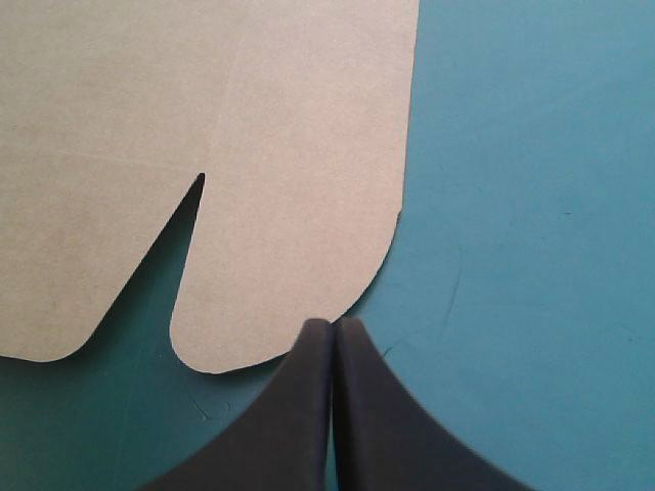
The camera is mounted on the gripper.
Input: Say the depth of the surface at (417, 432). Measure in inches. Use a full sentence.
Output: In this image, the depth of the surface at (417, 432) is roughly 2.9 inches.
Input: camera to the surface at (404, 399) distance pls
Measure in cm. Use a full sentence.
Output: The camera sees the surface at (404, 399) at a depth of 8.5 centimeters.
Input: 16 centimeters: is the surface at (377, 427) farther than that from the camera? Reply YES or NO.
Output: NO.
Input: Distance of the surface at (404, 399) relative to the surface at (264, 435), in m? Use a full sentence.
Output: Taking depth into account, the surface at (264, 435) and the surface at (404, 399) are 0.025 meters apart.
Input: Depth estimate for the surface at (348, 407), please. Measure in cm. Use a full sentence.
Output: The distance from the camera to the surface at (348, 407) is 8.4 centimeters.
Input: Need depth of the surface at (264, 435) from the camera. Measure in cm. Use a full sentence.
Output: Looking through the camera, the surface at (264, 435) is about 7.2 centimeters away.
